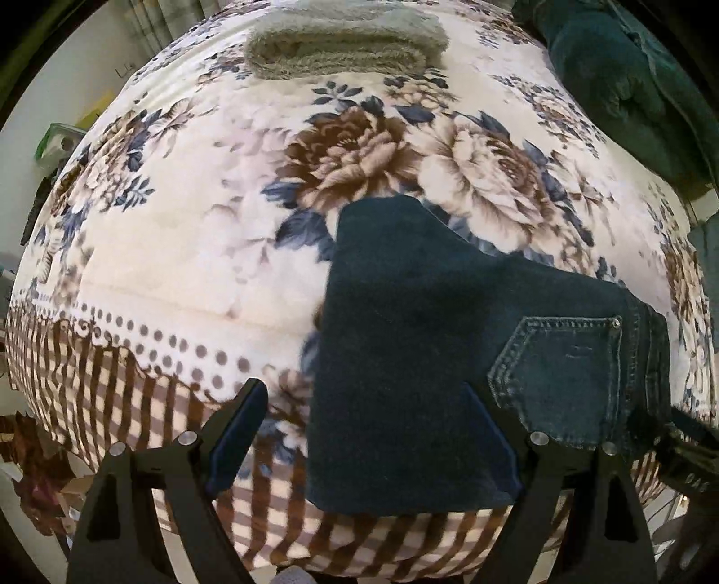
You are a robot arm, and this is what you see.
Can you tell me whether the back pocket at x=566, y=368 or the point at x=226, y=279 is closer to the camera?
The back pocket at x=566, y=368
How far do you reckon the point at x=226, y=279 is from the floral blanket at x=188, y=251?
Approximately 2.1 in
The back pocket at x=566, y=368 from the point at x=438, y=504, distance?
Approximately 5.4 in
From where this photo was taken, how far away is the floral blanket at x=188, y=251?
Approximately 8.3 in
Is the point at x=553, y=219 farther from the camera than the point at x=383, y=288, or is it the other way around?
The point at x=553, y=219
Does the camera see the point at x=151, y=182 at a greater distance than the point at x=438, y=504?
Yes
